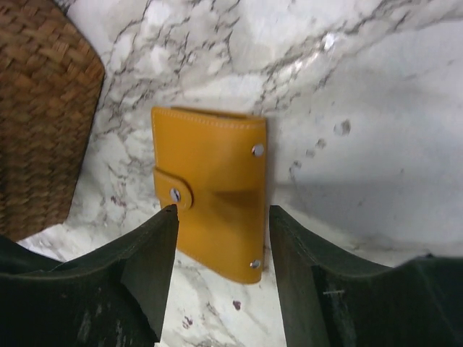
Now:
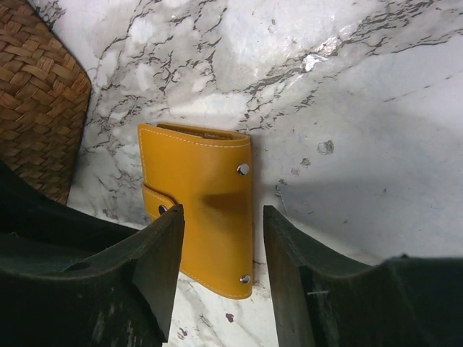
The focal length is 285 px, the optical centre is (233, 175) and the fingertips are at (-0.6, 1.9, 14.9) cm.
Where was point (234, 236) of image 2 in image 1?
[245, 219]
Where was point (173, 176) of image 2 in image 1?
[186, 159]
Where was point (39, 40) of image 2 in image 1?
[54, 24]
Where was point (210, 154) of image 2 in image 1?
[224, 136]
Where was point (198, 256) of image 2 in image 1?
[208, 242]
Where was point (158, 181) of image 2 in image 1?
[170, 164]
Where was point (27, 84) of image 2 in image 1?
[43, 66]
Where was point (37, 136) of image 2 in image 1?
[50, 120]
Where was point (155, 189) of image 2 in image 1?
[167, 172]
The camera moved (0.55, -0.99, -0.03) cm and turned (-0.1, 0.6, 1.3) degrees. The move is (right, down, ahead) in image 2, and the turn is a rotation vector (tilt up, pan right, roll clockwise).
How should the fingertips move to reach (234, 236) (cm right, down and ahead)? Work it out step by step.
Same point in image 1: (245, 219)
Lens distortion: small
Without the rotation = (245, 219) rotated by (0.1, -0.6, -1.3) degrees = (243, 218)
Parallax in y = 218 − 236 = -18 px
Pixels from centre = 218 − 175 = 43 px
Depth = (focal length × move down − pixels from centre × move ahead) / parallax = (285 × (-0.99) − 43 × (-0.03)) / (-18) = (-282.15 − (-1.29)) / (-18) = -280.86 / (-18) = 15.6 cm
Right of the camera = (x − centre x) × depth / focal length = (234 − 233) × 15.6 / 285 = 0.1 cm
Down from the camera = (y − centre y) × depth / focal length = (236 − 175) × 15.6 / 285 = 3.3 cm
Offset = (right, down, depth) − fingertips = (0.1, 3.3, 15.6) − (-0.6, 1.9, 14.9) = (0.7, 1.4, 0.7) cm
Would closing now pinch that exact spot? maybe
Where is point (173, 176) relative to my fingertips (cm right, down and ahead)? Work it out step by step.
Same point in image 1: (186, 159)
Lens distortion: small
Without the rotation = (186, 159) rotated by (0.1, -0.6, -1.3) degrees = (183, 160)
Parallax in y = 160 − 176 = -16 px
Pixels from centre = 160 − 175 = -15 px
Depth = (focal length × move down − pixels from centre × move ahead) / parallax = (285 × (-0.99) − (-15) × (-0.03)) / (-16) = (-282.15 − 0.45) / (-16) = -282.6 / (-16) = 17.7 cm
Right of the camera = (x − centre x) × depth / focal length = (173 − 233) × 17.7 / 285 = -3.7 cm
Down from the camera = (y − centre y) × depth / focal length = (176 − 175) × 17.7 / 285 = 0.1 cm
Offset = (right, down, depth) − fingertips = (-3.7, 0.1, 17.7) − (-0.6, 1.9, 14.9) = (-3.1, -1.8, 2.8) cm
Would closing now pinch that exact spot? no
